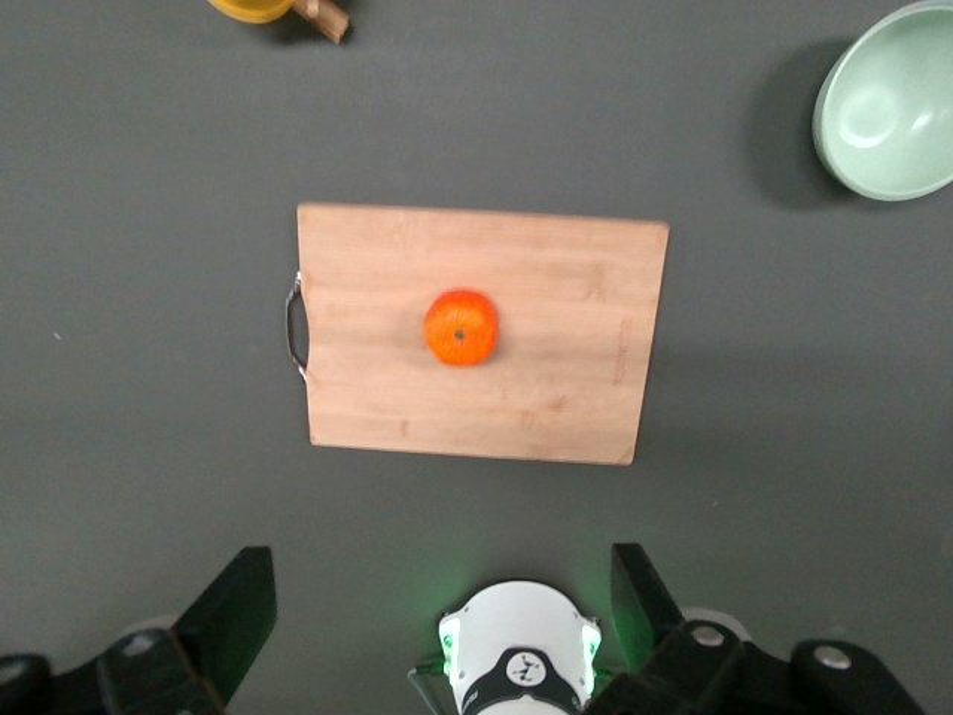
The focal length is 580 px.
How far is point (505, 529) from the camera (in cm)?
62.8
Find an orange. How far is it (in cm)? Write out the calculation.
Position in the image: (462, 321)
Opposite edges: (460, 289), (460, 365)
Apparent span = 365 - 289 = 76 px
Physical span ~ 6.6 cm
Distance from the camera = focal length * physical span / apparent span = 580 * 6.6 / 76 = 50.4 cm
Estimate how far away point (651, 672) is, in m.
0.092
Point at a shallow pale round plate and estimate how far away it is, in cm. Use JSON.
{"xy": [885, 100], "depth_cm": 46.8}
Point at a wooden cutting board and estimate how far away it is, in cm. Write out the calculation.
Position in the image: (571, 282)
Opposite edges: (309, 323), (649, 344)
Apparent span = sqrt((649 - 309)**2 + (344 - 323)**2) = 341 px
Physical span ~ 32.3 cm
Distance from the camera = focal length * physical span / apparent span = 580 * 32.3 / 341 = 54.9 cm
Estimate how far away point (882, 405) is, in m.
0.566
